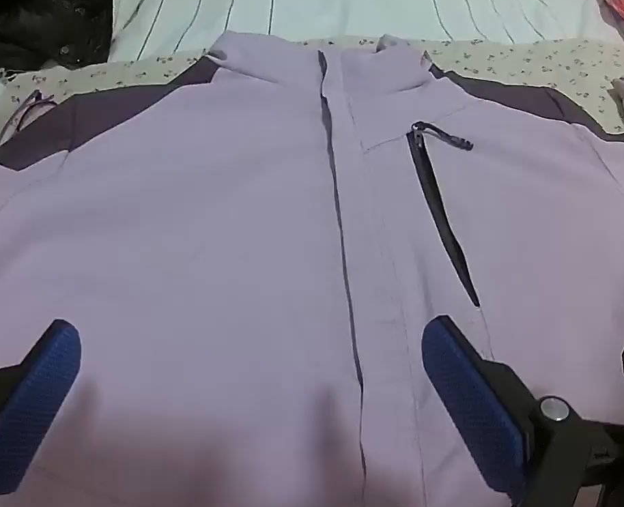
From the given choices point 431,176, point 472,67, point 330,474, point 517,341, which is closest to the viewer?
point 330,474

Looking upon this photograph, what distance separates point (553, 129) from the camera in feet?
0.954

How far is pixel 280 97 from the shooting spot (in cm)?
30.2

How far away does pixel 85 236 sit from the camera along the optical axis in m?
0.217

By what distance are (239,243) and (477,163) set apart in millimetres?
173

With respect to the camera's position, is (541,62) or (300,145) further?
(541,62)

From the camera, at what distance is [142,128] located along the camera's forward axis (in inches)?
10.72

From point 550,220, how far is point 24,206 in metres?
0.332

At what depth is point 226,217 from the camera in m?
0.238

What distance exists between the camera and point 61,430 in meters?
0.157

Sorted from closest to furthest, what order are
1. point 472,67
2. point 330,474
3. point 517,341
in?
point 330,474, point 517,341, point 472,67

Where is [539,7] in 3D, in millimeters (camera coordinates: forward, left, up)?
(522, -387, 377)

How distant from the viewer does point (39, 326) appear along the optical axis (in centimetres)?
18.2

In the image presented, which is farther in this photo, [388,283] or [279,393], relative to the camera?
[388,283]

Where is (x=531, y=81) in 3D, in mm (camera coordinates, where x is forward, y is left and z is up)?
(417, -266, 190)

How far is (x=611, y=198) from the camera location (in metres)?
0.244

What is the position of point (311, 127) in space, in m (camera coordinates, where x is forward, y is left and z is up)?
(0.290, -0.001, 0.089)

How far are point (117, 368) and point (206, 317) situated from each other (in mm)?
51

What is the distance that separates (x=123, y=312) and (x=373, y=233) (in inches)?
5.61

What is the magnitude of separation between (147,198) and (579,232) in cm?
27.3

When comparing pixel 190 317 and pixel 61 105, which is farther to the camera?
pixel 61 105

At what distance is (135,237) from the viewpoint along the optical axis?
0.732 feet

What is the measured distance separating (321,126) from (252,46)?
10.4 cm
